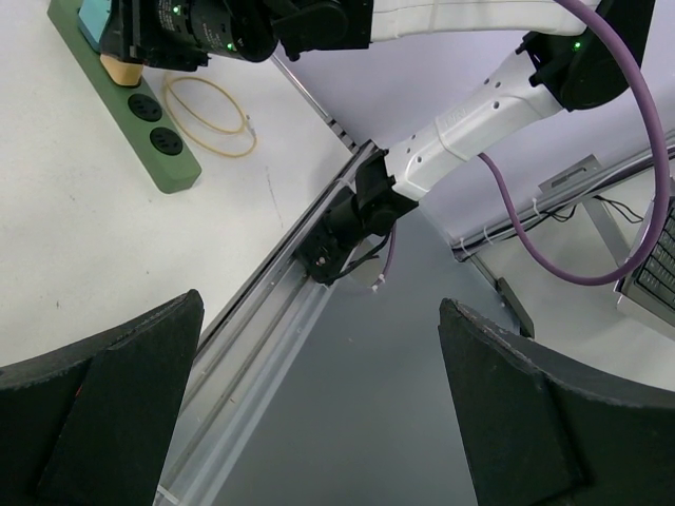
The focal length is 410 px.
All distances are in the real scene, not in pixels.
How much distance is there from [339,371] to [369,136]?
50.4cm

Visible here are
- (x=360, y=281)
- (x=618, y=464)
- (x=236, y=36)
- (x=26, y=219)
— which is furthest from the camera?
(x=360, y=281)

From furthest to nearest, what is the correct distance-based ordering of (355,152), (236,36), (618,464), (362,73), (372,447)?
(355,152), (362,73), (372,447), (236,36), (618,464)

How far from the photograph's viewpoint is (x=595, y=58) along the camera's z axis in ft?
1.097

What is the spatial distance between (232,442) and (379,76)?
0.649 m

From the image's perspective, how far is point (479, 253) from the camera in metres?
0.954

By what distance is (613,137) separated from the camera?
2.285ft

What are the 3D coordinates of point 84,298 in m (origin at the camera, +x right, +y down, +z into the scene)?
(-0.222, 0.038, 0.362)

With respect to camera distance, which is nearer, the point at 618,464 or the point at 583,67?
the point at 618,464

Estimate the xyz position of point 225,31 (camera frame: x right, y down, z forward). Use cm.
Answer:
(-8.8, -17.8, 32.4)

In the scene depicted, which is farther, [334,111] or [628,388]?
[334,111]

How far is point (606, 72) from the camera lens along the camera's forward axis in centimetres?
34.6

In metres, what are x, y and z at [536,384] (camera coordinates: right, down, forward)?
(0.038, 0.024, 0.077)

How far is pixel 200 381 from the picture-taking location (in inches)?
15.75

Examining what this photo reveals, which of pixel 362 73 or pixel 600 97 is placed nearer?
pixel 600 97

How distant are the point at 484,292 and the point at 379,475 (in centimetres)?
51.7

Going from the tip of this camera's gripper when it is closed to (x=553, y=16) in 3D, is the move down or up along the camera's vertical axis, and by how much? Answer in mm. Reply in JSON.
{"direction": "up", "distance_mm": 206}

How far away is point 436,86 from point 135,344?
29.27 inches

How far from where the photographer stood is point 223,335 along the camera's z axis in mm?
436

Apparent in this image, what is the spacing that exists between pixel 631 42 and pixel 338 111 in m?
0.563

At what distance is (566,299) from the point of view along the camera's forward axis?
97.8cm

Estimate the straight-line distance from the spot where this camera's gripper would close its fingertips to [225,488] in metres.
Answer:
0.309

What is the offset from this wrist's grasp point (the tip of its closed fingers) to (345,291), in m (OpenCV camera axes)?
(0.019, 0.033, 0.442)

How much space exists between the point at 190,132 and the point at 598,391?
54.5 cm

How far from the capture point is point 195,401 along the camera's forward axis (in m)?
0.388

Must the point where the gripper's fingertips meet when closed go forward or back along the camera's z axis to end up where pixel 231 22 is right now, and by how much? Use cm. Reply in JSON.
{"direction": "forward", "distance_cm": 16.6}

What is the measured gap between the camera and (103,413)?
8.8 cm
